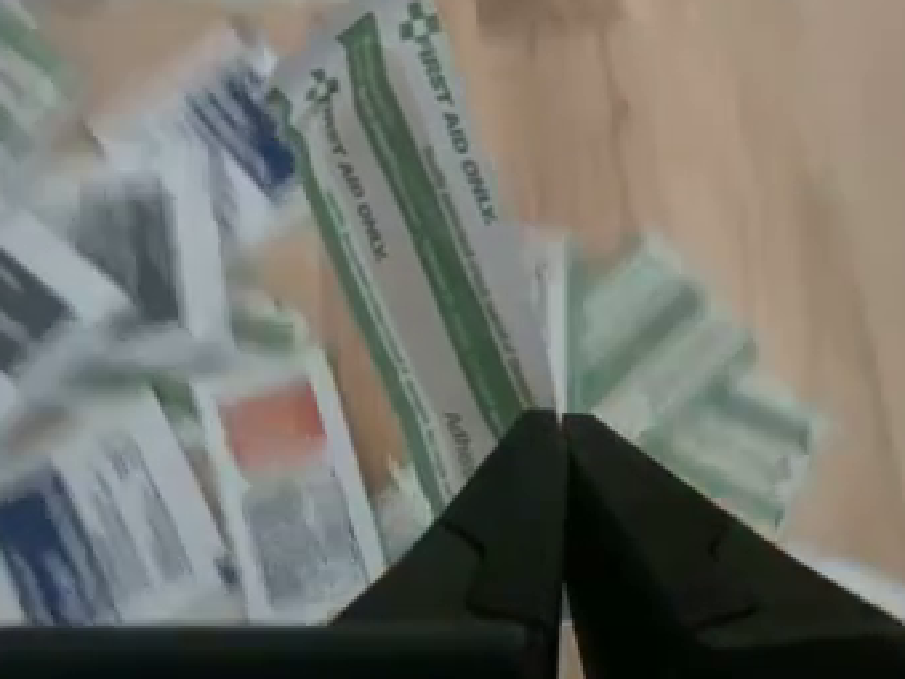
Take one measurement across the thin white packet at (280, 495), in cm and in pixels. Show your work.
Actual span ≈ 3.1 cm
Edge pixels: (223, 511), (359, 474)
Span in pixels = √((359 − 223)² + (511 − 474)²) = 141 px
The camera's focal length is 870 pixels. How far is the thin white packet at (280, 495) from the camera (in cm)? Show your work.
Depth = focal length × actual span / span in pixels = 870 × 3.1 / 141 = 19.1 cm
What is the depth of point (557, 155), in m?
0.219
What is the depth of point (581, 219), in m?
0.214
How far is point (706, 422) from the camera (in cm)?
20.3
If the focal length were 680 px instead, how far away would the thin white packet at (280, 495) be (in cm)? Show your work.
Depth = focal length × actual span / span in pixels = 680 × 3.1 / 141 = 15.0 cm
